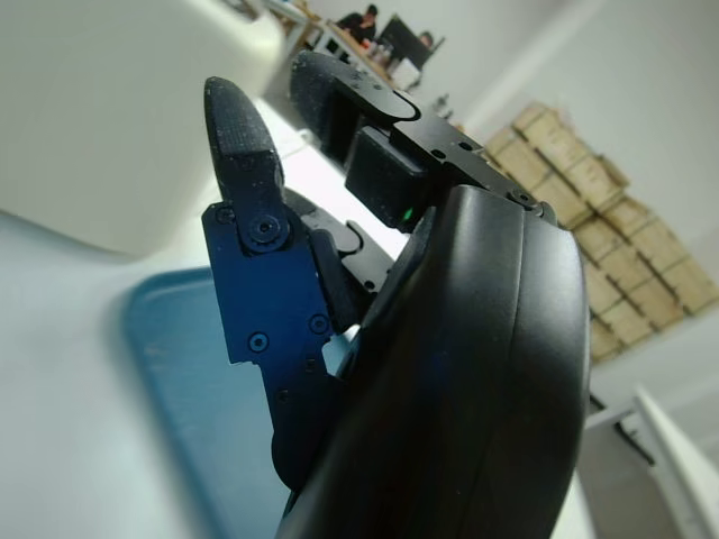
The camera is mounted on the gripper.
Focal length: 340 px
Estimate the distance from the camera to the point at (695,462).
1. 2.34 m
2. 1.13 m
3. 4.85 m
4. 0.54 m
Answer: 2
What distance is there between the point at (167,262) and the point at (43,370)?
1. 0.06 m
2. 0.26 m
3. 0.10 m
4. 0.16 m
Answer: 3
Estimate the camera's range to the point at (43,370).
1. 0.31 m
2. 0.16 m
Answer: 2
Given 4 m, is the point at (580,176) nearer the camera than that?
1. Yes
2. No
Answer: 1
I need to know: is the point at (167,262) over 0.5 m from the camera?
1. Yes
2. No
Answer: 2
For this image, determine the depth of the point at (710,91).
1. 11.24 m
2. 5.12 m
3. 24.71 m
4. 2.33 m
Answer: 4
How much distance separates the camera from the point at (662,231)?
1. 2.65 m
2. 1.23 m
Answer: 1
Find the real distance, not the image one, between the point at (372,51) and the point at (695,462).
1. 3.96 m
2. 5.81 m
Answer: 1
